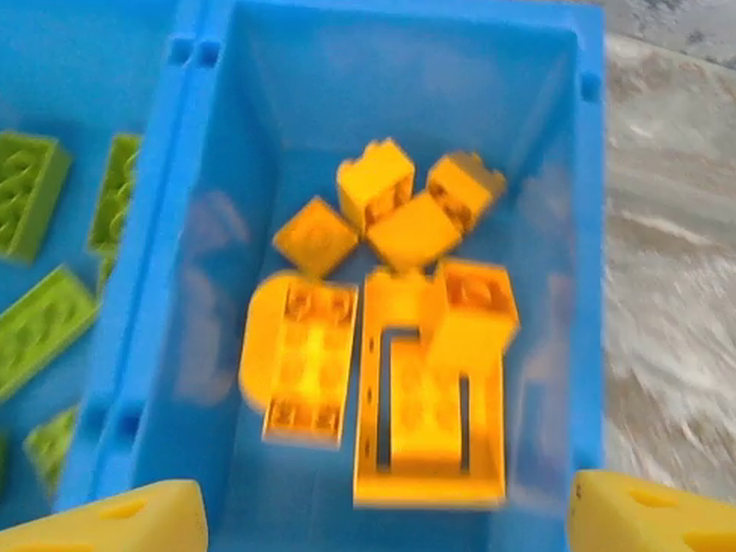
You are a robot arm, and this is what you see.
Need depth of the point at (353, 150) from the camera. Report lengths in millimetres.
320 millimetres.
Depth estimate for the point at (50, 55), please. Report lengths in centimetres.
27.3 centimetres.
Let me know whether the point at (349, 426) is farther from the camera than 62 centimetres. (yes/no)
No.
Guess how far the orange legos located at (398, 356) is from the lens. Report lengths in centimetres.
27.5 centimetres.
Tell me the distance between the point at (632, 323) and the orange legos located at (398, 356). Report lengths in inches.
5.0 inches.
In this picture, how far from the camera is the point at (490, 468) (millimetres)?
254 millimetres.
